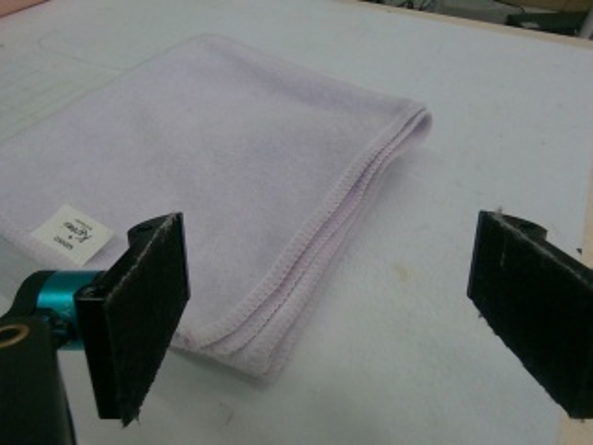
In this image, the depth of the small white label at <69, 230> is roughly 159 millimetres.
Weighing pixel <219, 228> against pixel <228, 349> for camera distance, the nearer is pixel <228, 349>.
Pixel <323, 62> lies at roughly 338 millimetres from the camera.
Between pixel <349, 371> and pixel <508, 221>, the one that lies farther from the camera is pixel <349, 371>.
The actual distance between pixel <508, 221> and pixel <412, 139> is close to 133 millimetres.
